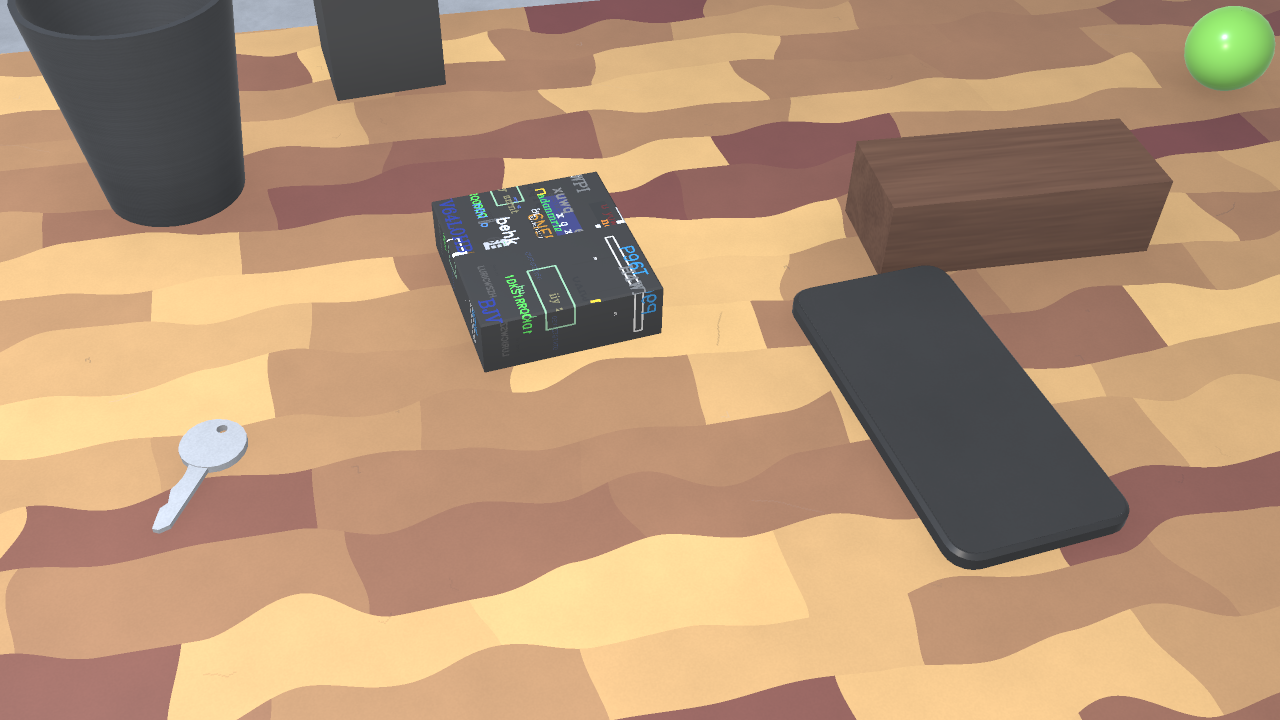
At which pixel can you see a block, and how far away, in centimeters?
(1005,196), 51.6 centimeters

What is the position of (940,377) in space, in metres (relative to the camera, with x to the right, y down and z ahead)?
(0.116, 0.007, 0.478)

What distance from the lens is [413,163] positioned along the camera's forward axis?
590mm

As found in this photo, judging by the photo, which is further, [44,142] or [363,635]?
[44,142]

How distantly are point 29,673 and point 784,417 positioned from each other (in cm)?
27.0

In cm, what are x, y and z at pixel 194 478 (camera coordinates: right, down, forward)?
(-15.8, 4.2, 44.0)

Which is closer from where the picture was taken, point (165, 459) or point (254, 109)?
point (165, 459)

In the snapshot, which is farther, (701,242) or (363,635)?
(701,242)

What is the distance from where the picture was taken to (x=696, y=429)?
467mm

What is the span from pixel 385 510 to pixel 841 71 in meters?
0.364

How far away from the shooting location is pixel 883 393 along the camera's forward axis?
0.471 meters

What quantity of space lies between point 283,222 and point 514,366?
142 mm

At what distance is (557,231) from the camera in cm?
51.2

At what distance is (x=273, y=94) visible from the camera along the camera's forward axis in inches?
24.86

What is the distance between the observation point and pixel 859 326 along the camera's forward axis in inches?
19.65

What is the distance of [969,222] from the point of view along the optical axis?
522mm

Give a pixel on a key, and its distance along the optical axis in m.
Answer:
(201, 461), 0.445 m

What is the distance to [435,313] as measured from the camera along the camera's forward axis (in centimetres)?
51.1

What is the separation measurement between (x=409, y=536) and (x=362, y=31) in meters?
0.292
